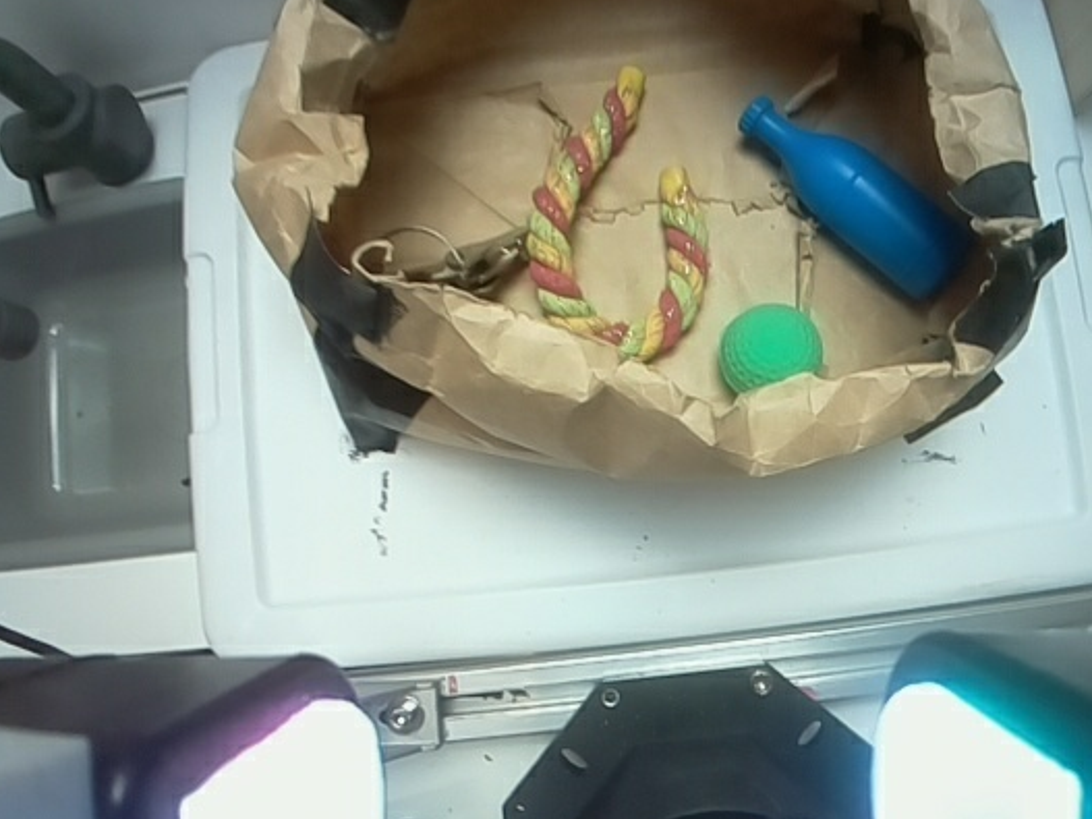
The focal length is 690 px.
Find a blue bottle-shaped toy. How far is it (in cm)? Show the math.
Position in the image: (854, 195)
Edge pixels: (746, 113), (954, 274)
Size in pixels = √((954 - 746)² + (274 - 113)²) = 263 px
True size ≈ 10.9 cm
Depth = focal length · true size / size in pixels = 690 · 10.9 / 263 = 28.6 cm
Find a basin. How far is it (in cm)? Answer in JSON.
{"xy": [81, 430], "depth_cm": 31.5}
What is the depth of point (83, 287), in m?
0.32
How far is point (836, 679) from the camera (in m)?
0.28
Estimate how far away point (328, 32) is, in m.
0.21
